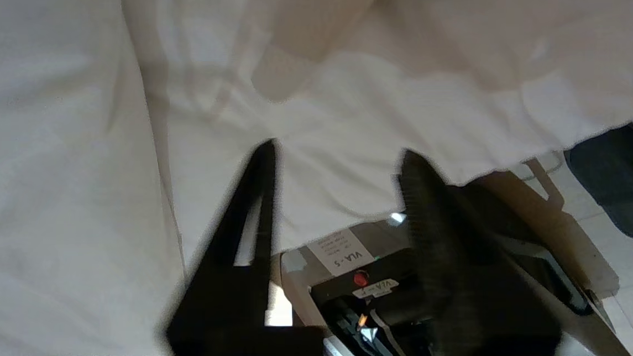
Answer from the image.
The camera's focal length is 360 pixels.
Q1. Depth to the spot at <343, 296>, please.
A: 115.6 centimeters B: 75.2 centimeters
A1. B

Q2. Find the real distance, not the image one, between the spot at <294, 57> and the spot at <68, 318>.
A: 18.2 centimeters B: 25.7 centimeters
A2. B

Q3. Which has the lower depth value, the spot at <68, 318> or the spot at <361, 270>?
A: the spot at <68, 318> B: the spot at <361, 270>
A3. A

